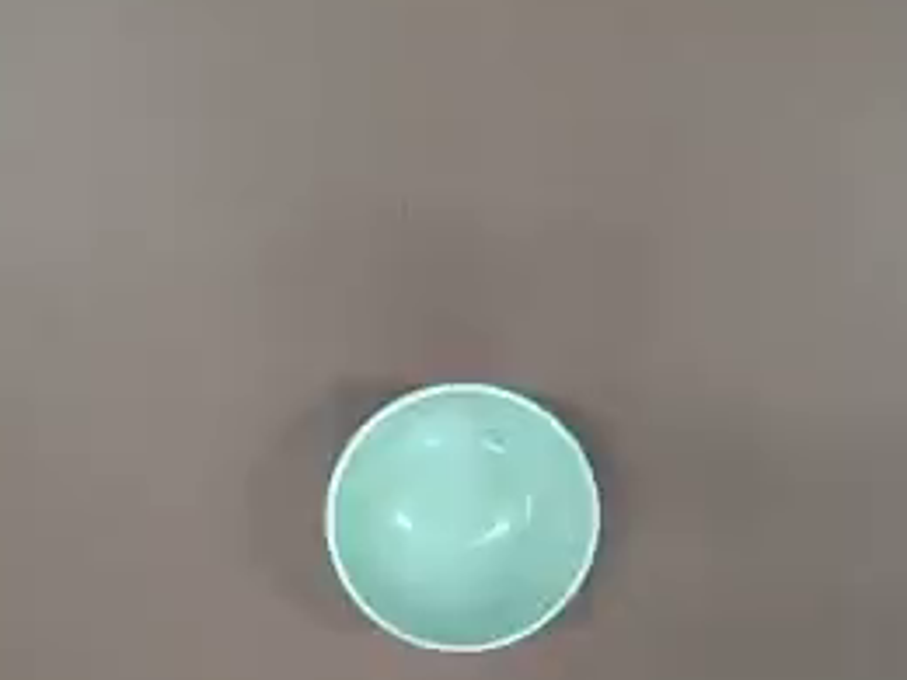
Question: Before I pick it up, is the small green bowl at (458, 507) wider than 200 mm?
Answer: no

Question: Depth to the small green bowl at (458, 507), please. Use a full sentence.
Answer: The picture puts the small green bowl at (458, 507) at a depth of 638 mm.

